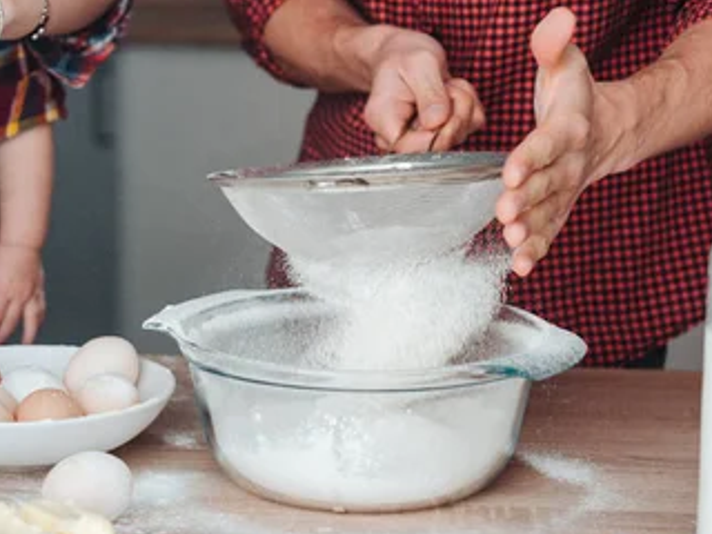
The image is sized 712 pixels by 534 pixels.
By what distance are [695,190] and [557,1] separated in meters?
0.28

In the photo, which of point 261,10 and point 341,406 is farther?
point 261,10

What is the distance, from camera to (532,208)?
1.17 meters

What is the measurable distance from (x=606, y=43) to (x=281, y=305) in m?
0.59

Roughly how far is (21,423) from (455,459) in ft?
1.00

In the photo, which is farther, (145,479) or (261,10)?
(261,10)

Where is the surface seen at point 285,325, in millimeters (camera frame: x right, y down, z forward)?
(-55, 46, 1304)

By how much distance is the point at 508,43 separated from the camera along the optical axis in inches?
67.9

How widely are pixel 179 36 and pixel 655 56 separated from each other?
6.90 ft

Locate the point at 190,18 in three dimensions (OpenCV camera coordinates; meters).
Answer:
(-0.38, -0.58, 3.85)

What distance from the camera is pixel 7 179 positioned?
74.8 inches

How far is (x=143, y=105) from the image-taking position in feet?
12.2

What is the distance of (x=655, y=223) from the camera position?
1817 mm

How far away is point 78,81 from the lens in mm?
1855

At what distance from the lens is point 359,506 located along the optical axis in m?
1.15

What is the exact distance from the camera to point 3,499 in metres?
1.17

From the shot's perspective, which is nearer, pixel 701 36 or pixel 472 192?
pixel 472 192

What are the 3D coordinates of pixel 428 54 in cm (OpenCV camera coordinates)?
(6, -19, 149)

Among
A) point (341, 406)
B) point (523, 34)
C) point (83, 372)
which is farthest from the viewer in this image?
point (523, 34)

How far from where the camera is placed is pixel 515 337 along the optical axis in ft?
4.12

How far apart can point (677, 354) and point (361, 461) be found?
7.18ft

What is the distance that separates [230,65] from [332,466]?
2.66 metres

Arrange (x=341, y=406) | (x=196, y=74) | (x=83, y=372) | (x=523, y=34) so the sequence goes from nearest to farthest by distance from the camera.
(x=341, y=406) → (x=83, y=372) → (x=523, y=34) → (x=196, y=74)
